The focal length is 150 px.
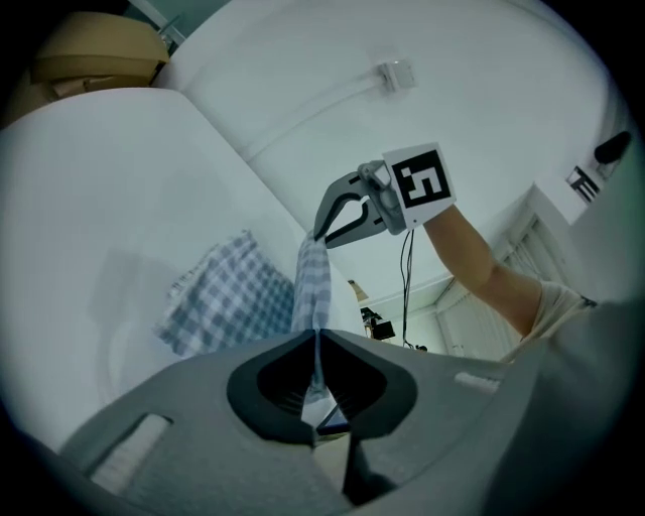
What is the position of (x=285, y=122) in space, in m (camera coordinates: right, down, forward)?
(-0.092, -0.372, 0.338)

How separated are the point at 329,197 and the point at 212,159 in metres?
0.28

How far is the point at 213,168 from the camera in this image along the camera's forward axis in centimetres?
25.5

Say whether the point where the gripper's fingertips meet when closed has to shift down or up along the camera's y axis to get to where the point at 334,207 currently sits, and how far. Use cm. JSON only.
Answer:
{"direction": "up", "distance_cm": 12.2}

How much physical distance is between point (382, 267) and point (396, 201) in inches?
40.62

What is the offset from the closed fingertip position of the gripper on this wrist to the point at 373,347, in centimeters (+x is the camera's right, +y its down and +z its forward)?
(2.2, -0.3, -3.6)

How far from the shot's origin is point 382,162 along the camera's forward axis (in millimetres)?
149

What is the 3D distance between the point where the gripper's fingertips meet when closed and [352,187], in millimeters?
170

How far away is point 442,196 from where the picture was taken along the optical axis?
0.416 ft

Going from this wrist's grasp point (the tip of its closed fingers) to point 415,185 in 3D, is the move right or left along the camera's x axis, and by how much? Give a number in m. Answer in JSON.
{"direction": "right", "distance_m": 0.095}

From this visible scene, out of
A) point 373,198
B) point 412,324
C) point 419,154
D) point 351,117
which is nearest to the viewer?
point 419,154

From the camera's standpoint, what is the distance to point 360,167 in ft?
0.58

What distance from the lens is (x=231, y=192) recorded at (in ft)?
0.95

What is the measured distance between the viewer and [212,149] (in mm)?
265

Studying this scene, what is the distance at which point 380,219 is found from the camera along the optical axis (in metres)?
0.20

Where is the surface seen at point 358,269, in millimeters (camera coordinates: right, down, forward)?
(285, 97, 1082)

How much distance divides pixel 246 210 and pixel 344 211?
408mm

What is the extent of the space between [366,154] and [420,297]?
3.61 meters

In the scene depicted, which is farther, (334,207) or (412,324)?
(412,324)

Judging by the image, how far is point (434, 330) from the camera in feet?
12.37

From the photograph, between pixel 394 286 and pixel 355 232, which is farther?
pixel 394 286

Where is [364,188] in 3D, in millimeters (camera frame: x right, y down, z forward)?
(60, -89, 188)

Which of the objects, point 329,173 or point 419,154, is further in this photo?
point 329,173

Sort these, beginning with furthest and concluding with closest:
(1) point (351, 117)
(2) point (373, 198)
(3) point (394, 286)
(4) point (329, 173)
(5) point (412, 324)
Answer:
(5) point (412, 324) > (3) point (394, 286) > (4) point (329, 173) > (1) point (351, 117) > (2) point (373, 198)

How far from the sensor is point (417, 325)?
400.9cm

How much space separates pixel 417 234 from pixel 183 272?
3.408ft

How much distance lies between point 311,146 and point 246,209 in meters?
0.28
